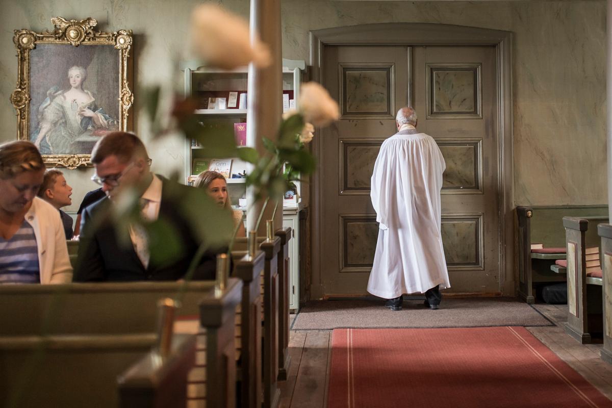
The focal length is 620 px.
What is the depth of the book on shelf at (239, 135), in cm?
585.4
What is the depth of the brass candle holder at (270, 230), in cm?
325.2
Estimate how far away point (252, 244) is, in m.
2.668
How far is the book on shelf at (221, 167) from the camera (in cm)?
600.8
